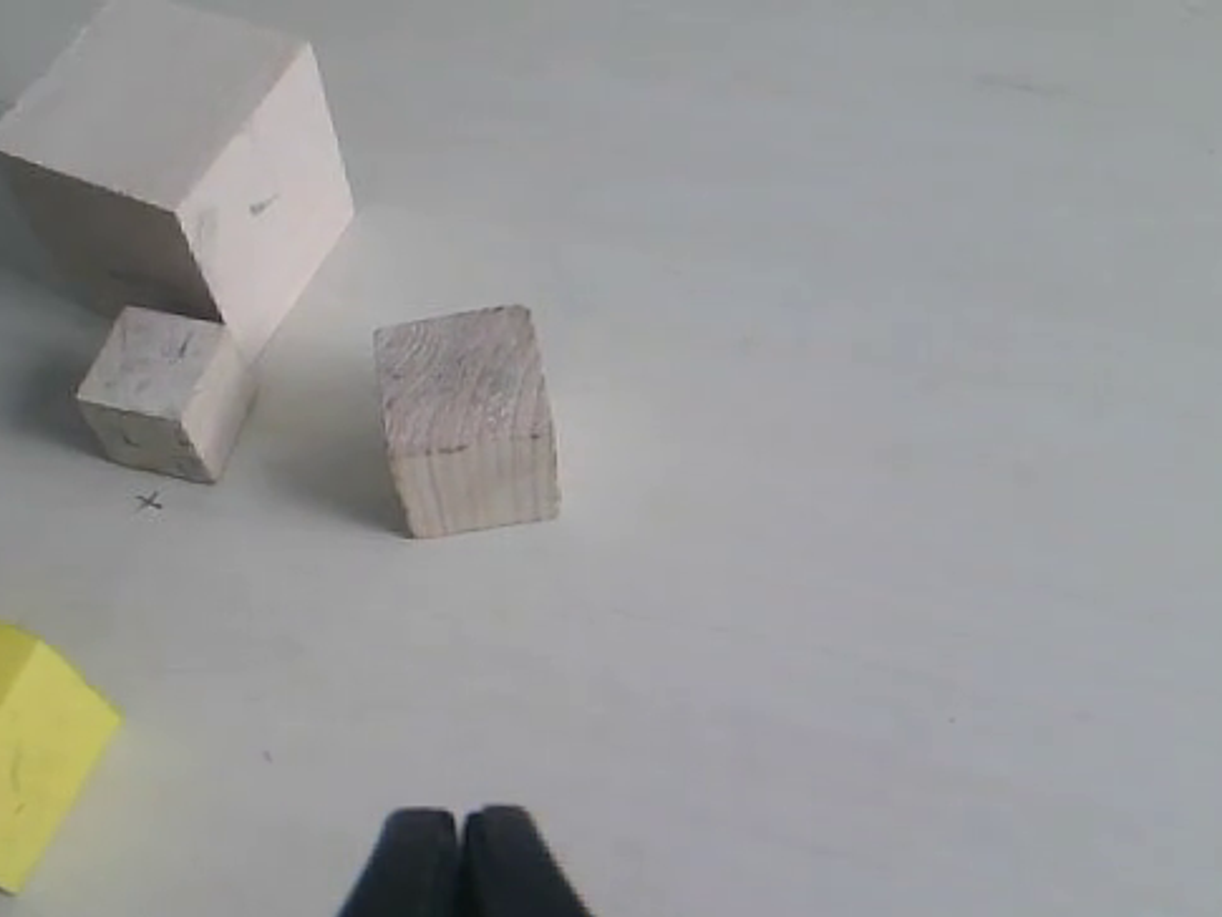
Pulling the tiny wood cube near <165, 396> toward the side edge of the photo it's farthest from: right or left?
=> right
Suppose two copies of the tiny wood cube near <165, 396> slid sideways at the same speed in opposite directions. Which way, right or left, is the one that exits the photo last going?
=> right
